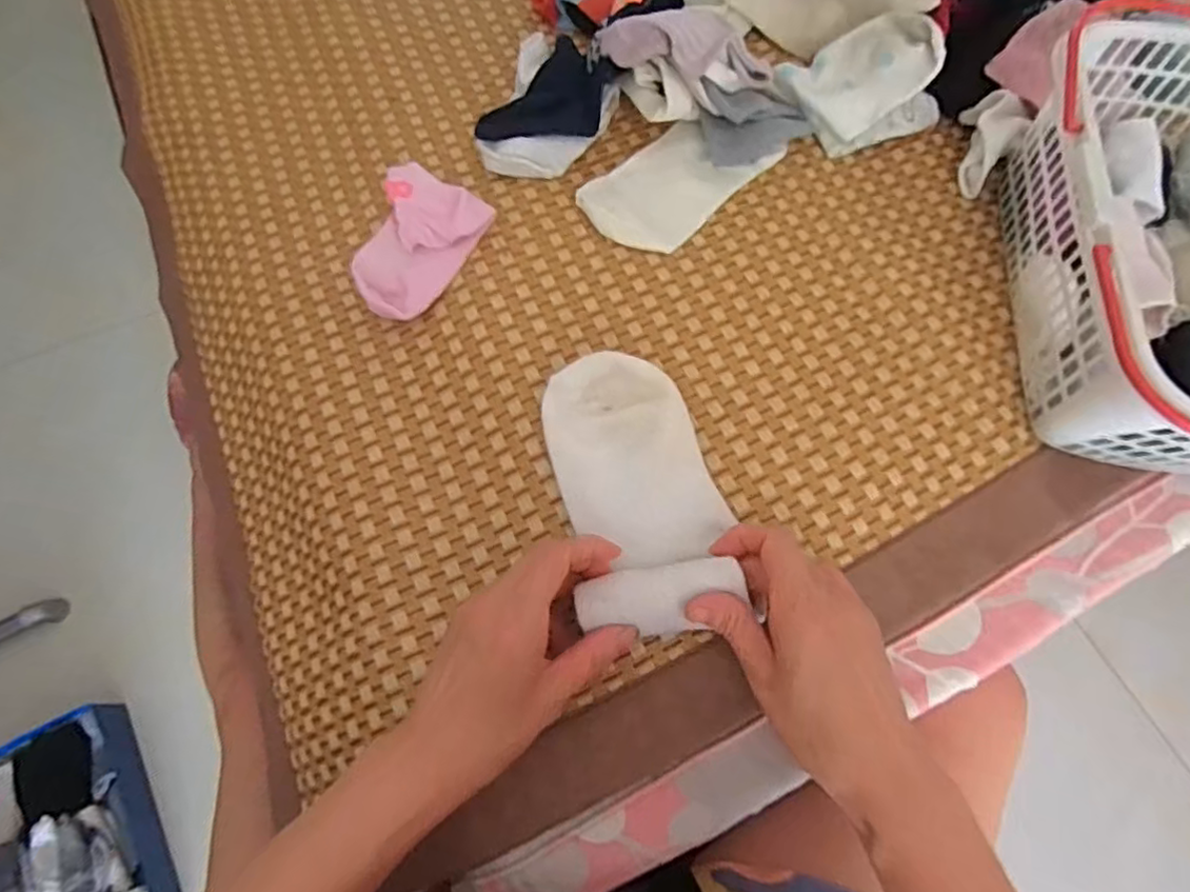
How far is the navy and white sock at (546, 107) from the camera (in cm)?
49.9
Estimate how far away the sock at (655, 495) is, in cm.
38.8
